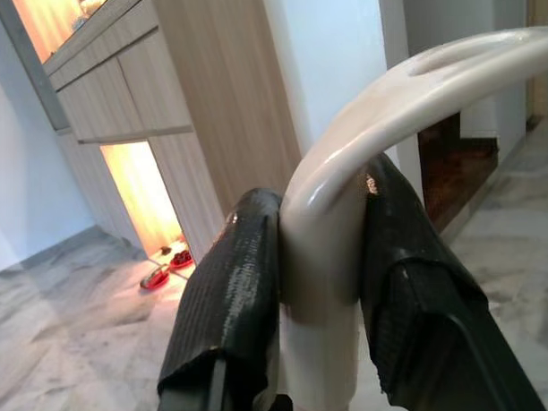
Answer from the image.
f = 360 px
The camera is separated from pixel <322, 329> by 8.7 centimetres.
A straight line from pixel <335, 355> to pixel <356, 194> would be 4.7 centimetres long.
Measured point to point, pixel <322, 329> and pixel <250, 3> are 137.3 centimetres apart.
